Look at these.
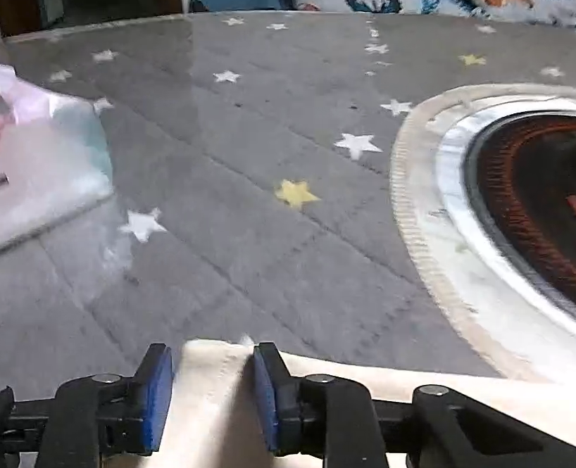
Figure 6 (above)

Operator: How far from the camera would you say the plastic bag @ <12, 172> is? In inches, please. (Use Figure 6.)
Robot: 8.4
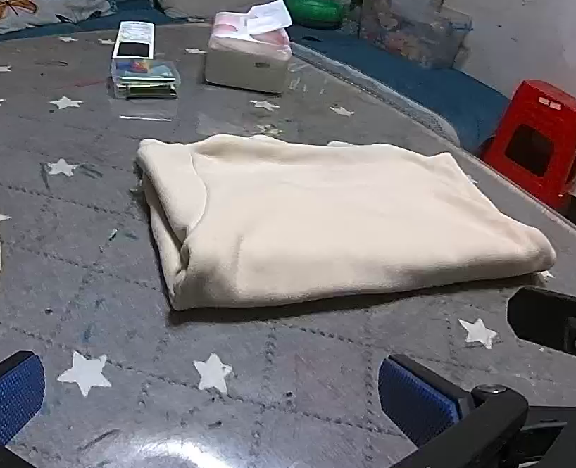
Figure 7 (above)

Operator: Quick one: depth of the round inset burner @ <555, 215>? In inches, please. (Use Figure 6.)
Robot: 9.9
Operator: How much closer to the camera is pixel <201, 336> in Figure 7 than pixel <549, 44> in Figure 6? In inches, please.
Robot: 8.1
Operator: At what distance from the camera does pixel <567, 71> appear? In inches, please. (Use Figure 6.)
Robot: 15.9
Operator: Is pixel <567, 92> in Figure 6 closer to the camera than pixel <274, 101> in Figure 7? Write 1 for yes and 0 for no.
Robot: 1
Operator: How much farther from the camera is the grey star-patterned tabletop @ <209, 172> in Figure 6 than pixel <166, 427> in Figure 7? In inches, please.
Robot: 2.8
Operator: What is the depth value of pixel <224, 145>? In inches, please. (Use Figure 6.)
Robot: 11.8
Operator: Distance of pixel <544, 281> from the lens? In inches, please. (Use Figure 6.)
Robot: 8.4
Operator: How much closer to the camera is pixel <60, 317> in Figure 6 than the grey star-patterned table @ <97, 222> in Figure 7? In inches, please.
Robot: 4.3
